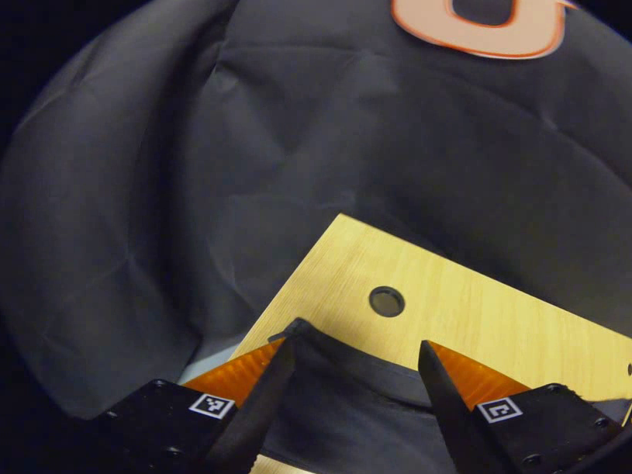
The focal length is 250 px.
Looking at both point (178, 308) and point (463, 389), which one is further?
point (178, 308)

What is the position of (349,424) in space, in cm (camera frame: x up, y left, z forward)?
(-25.5, -2.7, 21.5)

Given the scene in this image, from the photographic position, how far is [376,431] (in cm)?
20.8

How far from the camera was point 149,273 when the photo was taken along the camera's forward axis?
476mm

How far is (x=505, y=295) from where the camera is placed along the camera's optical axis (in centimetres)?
37.5

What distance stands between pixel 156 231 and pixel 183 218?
2.93 inches

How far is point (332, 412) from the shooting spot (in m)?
0.227

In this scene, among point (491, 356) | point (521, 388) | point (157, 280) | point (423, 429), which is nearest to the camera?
point (521, 388)

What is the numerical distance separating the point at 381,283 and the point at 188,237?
17.68 inches

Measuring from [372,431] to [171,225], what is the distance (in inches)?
22.02

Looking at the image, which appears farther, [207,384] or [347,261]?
[347,261]

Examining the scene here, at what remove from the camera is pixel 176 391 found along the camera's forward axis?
0.233 ft

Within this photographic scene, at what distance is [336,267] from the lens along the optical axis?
1.290 ft

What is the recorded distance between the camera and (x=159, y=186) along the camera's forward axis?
1.393 ft

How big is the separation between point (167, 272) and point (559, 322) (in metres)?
0.933

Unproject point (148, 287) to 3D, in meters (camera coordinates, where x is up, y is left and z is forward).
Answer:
(-0.127, 0.408, 0.485)

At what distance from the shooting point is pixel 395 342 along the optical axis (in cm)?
30.0

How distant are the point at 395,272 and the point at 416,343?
0.456 ft

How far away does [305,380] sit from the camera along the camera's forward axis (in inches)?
10.07

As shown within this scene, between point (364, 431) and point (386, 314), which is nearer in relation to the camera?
point (364, 431)

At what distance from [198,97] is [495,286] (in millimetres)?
732

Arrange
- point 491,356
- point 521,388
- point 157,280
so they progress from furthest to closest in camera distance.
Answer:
1. point 157,280
2. point 491,356
3. point 521,388

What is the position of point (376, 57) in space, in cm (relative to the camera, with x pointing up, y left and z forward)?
(31.6, -7.5, 28.0)
